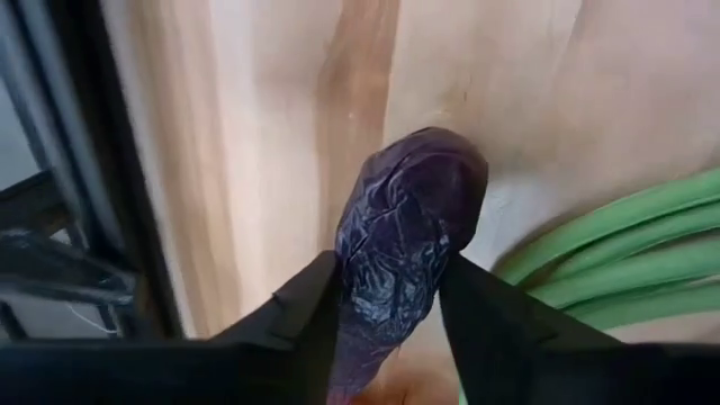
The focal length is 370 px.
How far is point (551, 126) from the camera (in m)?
0.105
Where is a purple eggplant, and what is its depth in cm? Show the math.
Pixel: (416, 226)
Edge pixels: (335, 245), (437, 287)
Span in pixels = √((437 − 335)² + (287 − 245)²) = 110 px
Real span ≈ 2.9 cm
Distance = focal length × real span / span in pixels = 370 × 2.9 / 110 = 9.8 cm
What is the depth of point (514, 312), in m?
0.068
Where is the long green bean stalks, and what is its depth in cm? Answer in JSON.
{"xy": [630, 248], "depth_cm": 11.3}
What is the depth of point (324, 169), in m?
0.142
